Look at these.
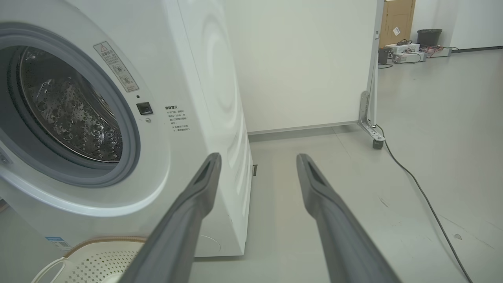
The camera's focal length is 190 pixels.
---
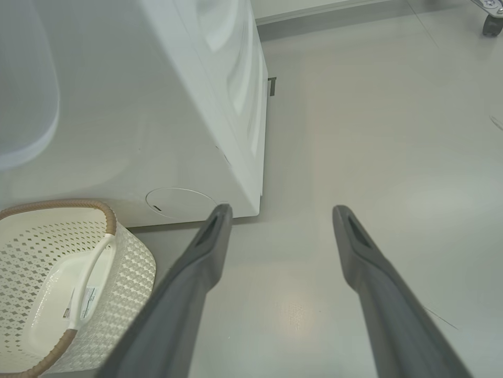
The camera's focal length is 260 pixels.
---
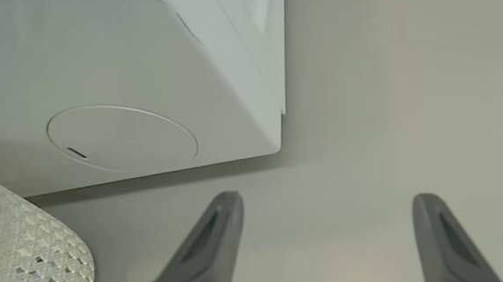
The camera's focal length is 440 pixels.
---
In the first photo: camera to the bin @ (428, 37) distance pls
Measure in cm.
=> 244.7
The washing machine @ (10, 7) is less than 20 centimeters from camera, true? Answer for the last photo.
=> Nope.
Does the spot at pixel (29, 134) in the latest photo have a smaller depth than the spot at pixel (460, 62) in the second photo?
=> Yep.
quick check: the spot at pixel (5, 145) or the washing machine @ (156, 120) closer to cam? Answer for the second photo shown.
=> washing machine @ (156, 120)
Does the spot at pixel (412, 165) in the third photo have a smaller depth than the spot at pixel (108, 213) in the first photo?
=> Yep.
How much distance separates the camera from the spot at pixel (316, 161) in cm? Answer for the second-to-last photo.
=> 53.4
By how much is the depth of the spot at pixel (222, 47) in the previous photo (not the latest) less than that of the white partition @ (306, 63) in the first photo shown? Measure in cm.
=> 48.0
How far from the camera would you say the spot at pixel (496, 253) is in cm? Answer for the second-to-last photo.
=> 33.3
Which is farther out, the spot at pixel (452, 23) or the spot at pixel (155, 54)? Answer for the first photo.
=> spot at pixel (452, 23)
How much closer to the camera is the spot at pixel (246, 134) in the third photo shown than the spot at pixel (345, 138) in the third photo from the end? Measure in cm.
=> 66.9
